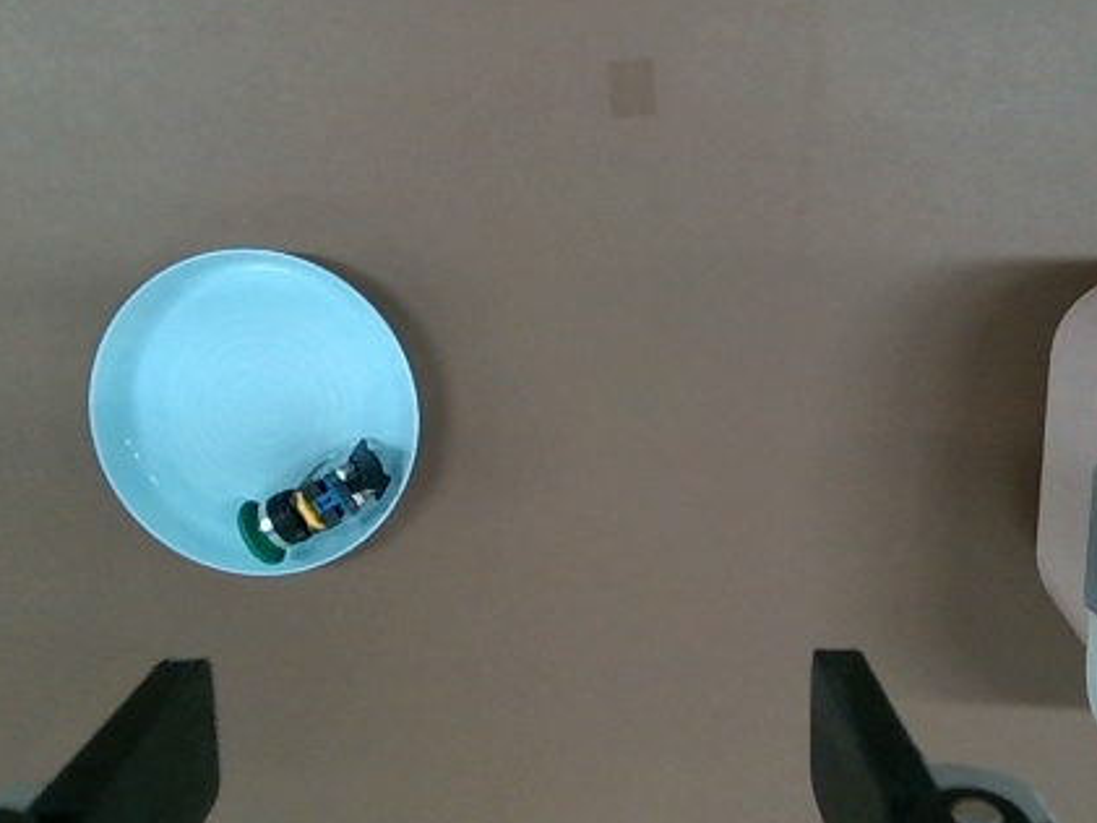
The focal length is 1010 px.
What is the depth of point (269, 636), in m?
0.593
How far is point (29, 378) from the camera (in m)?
0.578
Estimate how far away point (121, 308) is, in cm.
54.9
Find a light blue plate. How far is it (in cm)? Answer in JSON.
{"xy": [243, 371], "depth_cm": 57.0}
